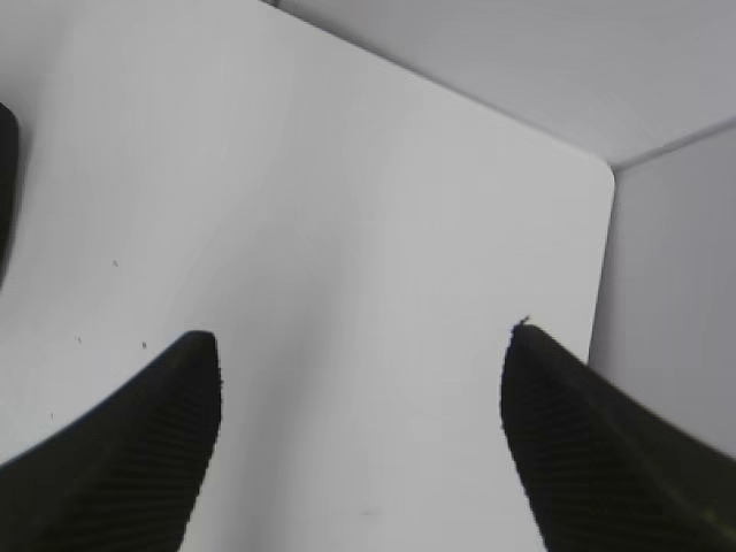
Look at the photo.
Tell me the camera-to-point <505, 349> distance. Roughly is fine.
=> The camera is 51 cm from point <505, 349>.
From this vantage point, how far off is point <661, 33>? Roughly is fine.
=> 42 cm from the camera.
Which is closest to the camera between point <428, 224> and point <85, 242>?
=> Point <85, 242>, I think.
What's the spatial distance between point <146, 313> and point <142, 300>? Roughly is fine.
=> Approximately 1 cm.
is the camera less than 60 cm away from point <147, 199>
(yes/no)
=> Yes.
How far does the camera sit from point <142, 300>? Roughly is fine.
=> Around 42 cm.
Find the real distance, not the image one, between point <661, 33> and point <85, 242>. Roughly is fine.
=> About 45 cm apart.
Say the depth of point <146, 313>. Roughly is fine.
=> Around 42 cm.
